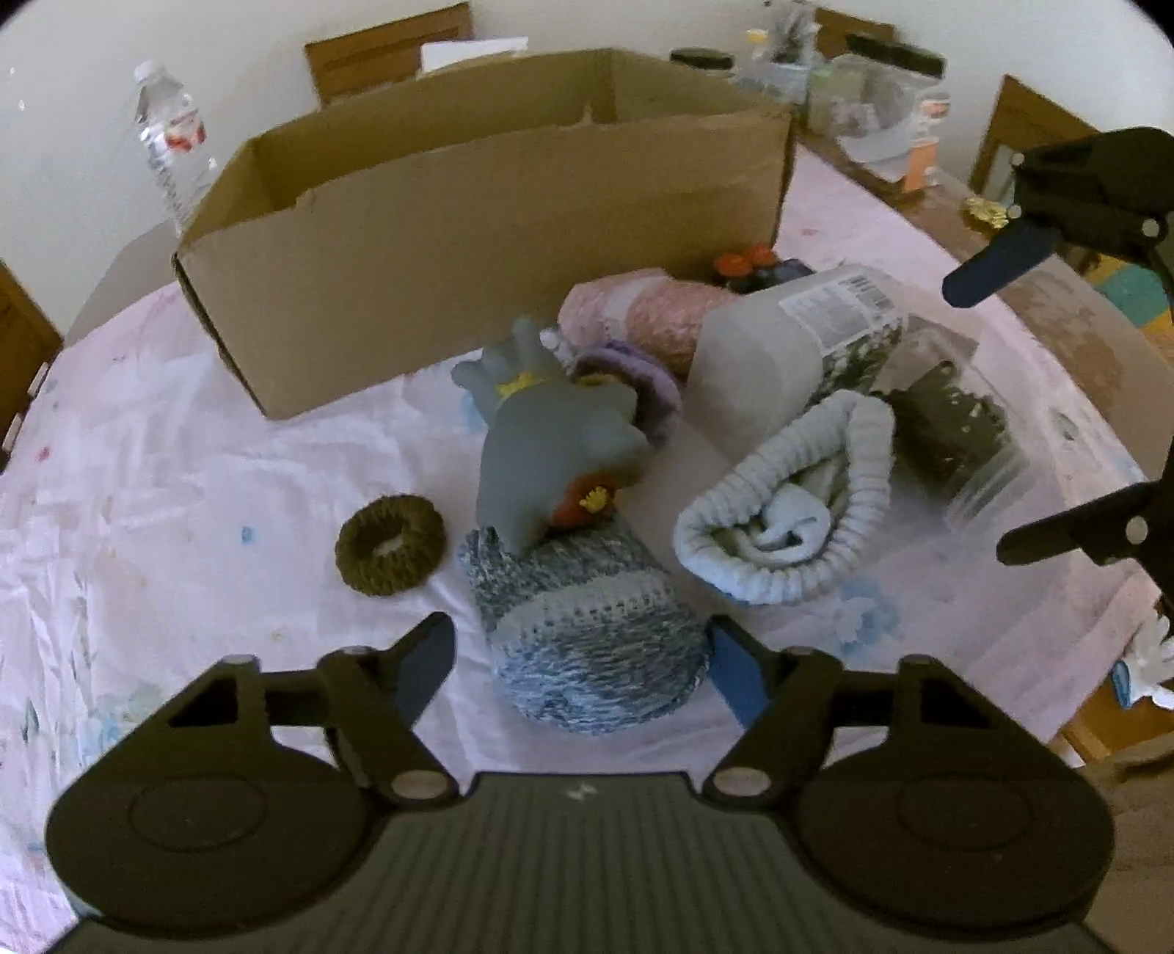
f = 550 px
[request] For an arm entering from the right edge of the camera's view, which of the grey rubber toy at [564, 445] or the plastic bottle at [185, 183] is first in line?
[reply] the grey rubber toy
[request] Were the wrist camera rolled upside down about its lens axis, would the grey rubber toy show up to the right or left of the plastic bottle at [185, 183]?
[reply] left
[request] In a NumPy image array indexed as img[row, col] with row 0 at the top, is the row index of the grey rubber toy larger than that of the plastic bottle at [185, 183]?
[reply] yes
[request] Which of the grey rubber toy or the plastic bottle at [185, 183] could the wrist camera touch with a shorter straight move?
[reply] the grey rubber toy
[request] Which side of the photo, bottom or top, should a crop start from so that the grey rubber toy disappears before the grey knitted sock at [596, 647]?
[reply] top
